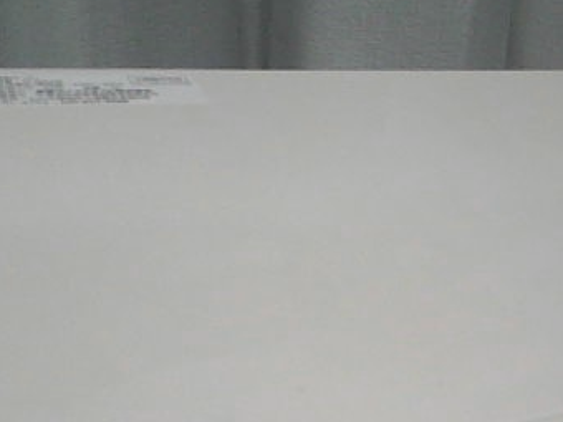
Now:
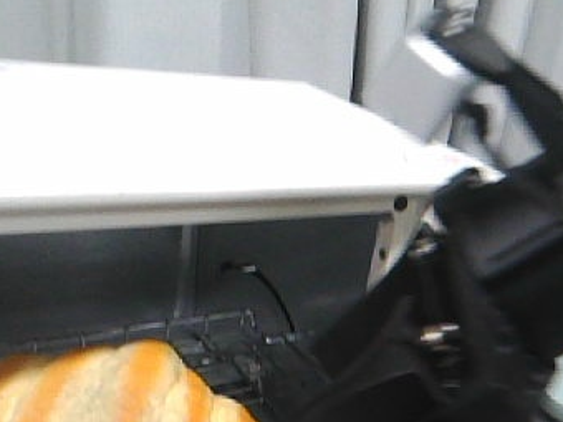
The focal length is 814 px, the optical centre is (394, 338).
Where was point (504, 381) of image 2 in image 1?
moved
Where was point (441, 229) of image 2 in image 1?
moved
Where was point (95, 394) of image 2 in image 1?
out of view
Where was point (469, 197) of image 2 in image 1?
moved
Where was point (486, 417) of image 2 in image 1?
moved
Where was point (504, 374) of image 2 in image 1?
out of view
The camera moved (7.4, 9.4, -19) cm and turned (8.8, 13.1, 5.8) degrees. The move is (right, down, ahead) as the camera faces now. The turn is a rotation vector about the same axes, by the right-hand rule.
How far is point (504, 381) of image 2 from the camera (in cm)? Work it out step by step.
Same point in image 1: it moved, so can't triangulate
Depth by eye ≈ 23.6 cm
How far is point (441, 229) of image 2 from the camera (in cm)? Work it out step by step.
Same point in image 1: it moved, so can't triangulate
Depth by eye ≈ 27.9 cm
